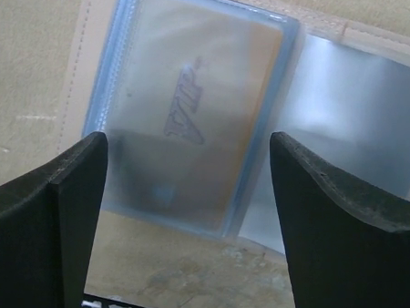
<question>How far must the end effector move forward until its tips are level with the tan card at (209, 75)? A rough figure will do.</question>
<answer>Roughly 26 mm.</answer>
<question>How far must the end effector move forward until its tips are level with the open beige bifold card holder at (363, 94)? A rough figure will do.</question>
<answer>Roughly 20 mm.</answer>
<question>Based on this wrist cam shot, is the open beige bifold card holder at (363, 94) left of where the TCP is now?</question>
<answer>no</answer>
